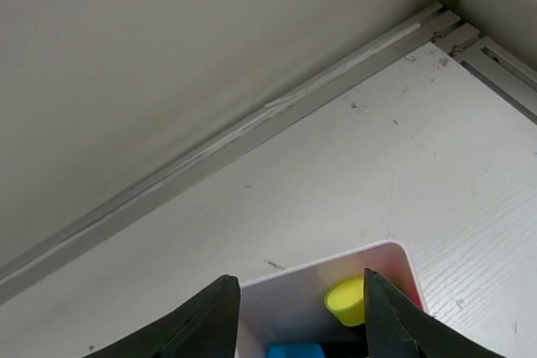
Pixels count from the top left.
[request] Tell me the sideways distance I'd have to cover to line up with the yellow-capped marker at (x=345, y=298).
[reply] Roughly 2.1 cm to the right for the yellow-capped marker at (x=345, y=298).
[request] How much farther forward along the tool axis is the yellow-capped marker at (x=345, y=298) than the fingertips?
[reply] 4.2 cm from the fingertips.
